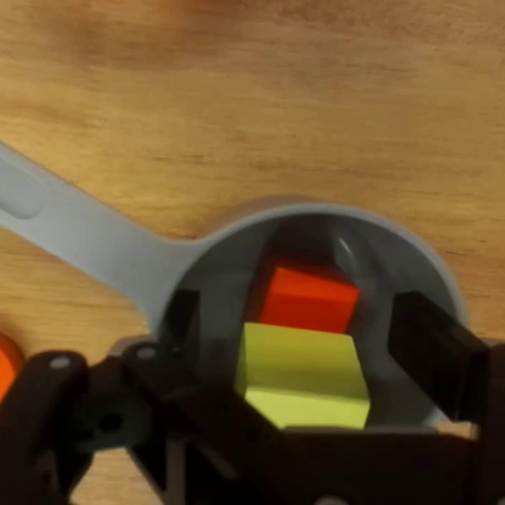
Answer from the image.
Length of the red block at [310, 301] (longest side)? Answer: 0.029 metres
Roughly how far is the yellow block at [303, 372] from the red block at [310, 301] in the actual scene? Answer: 0.027 metres
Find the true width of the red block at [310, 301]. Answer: 0.019 metres
